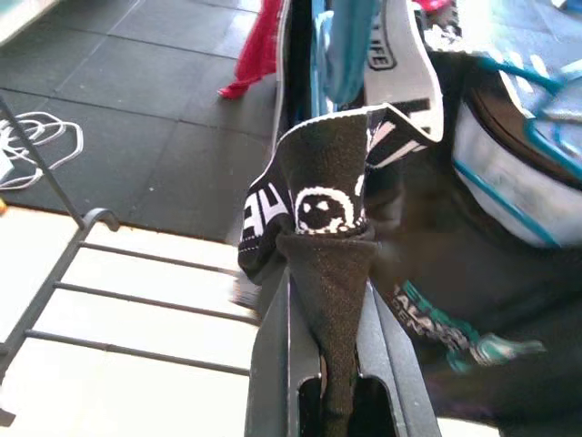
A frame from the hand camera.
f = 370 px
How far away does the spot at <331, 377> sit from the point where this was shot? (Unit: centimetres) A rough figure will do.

around 7 cm

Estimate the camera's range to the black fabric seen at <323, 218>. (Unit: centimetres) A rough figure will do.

around 7 cm

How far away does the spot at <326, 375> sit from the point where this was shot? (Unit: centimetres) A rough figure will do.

around 7 cm

